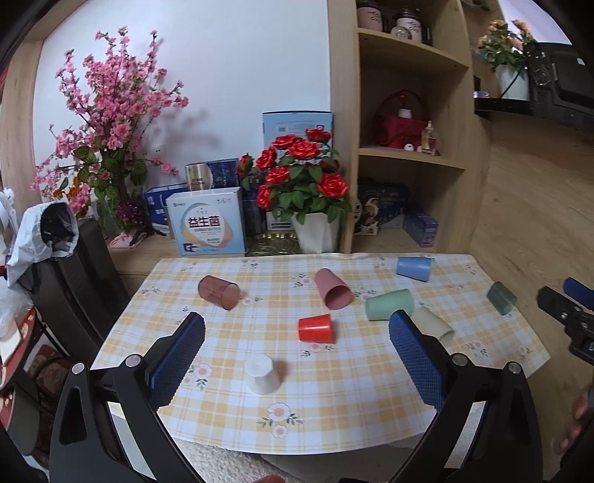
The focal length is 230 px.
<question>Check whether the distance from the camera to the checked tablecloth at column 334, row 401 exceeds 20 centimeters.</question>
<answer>yes</answer>
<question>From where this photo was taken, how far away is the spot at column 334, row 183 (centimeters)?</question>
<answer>57.5</answer>
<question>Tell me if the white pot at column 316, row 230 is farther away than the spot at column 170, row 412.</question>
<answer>yes</answer>
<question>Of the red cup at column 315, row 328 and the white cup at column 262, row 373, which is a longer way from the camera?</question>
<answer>red cup</answer>
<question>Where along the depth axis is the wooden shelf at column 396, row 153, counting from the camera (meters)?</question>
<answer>0.579</answer>
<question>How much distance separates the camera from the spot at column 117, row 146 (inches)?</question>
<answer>19.0</answer>
